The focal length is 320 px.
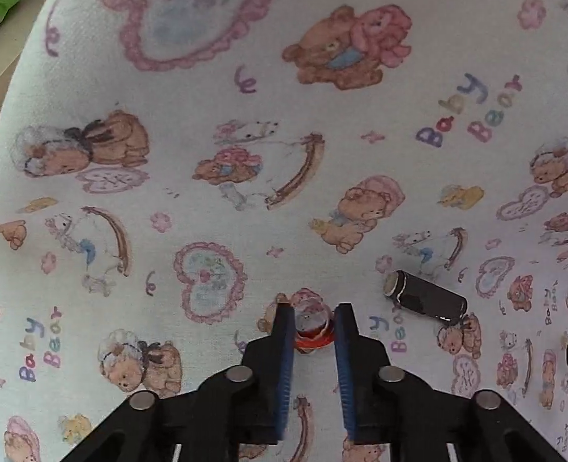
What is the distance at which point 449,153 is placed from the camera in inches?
3.83

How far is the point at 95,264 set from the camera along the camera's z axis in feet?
0.416

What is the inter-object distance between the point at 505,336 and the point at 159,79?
224 mm

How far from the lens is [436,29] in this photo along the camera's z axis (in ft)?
0.198

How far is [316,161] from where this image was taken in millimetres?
109

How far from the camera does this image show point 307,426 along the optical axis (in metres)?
0.122

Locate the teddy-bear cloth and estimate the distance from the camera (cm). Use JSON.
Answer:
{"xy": [314, 134], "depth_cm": 9.7}

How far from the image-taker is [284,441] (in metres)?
0.117

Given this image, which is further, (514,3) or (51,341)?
(51,341)

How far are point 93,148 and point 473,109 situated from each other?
4.29 inches

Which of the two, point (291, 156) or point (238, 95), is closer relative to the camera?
point (238, 95)

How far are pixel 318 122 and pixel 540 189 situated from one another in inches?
3.85

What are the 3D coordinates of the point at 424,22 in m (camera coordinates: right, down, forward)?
(0.032, -0.050, 0.058)

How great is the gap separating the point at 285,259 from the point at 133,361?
0.271ft

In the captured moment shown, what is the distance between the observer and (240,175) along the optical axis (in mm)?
113

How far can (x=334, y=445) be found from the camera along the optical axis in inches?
4.74

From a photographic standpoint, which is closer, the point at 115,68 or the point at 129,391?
the point at 115,68

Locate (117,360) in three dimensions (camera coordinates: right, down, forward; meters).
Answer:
(-0.072, 0.055, 0.115)
